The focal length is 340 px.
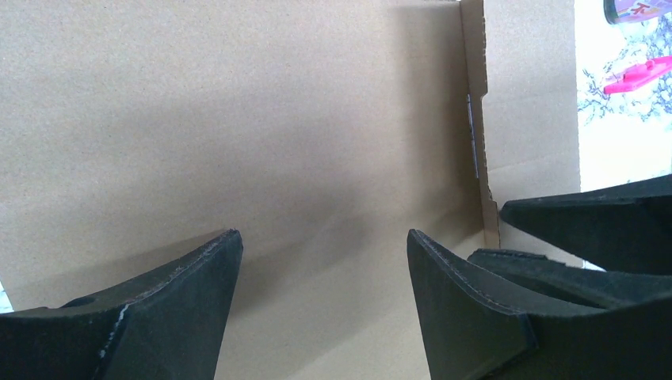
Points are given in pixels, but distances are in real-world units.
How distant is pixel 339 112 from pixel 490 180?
9.1 cm

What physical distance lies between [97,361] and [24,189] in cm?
8.7

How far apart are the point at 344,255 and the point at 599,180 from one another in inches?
13.52

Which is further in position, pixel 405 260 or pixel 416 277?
pixel 405 260

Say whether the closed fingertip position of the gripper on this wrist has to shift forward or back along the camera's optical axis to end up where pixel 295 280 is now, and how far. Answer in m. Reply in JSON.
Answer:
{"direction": "forward", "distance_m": 0.024}

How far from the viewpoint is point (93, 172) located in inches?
4.85

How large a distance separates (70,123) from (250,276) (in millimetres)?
92

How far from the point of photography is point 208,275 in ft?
0.362

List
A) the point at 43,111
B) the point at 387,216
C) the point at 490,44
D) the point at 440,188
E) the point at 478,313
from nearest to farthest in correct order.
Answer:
the point at 478,313
the point at 43,111
the point at 490,44
the point at 387,216
the point at 440,188

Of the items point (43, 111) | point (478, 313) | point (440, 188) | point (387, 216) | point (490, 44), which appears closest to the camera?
point (478, 313)

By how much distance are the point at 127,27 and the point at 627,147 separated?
1.694 feet

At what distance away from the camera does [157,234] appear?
13.6 centimetres

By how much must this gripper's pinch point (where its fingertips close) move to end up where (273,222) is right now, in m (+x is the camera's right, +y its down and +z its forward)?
(-0.024, -0.005, 0.015)

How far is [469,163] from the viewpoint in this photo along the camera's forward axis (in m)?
0.243

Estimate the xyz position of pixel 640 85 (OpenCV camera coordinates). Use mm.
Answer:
(319, -115, 360)

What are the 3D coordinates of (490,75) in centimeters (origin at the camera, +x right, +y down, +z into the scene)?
(7.7, -6.1, 17.5)

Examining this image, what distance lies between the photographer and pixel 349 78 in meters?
0.181

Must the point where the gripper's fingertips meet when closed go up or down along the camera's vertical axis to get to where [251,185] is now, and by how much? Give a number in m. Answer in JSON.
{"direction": "up", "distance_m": 0.023}

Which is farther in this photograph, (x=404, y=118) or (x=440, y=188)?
(x=440, y=188)

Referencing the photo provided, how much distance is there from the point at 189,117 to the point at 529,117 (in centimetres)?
17.2

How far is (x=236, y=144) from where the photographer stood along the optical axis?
151 millimetres

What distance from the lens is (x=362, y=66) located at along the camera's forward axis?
185mm

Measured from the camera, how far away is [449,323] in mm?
95

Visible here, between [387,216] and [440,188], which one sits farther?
[440,188]

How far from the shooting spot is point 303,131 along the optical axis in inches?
6.64

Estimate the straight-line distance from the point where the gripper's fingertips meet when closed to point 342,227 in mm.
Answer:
38

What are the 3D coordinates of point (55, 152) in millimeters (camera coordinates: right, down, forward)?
(-98, -14, 117)
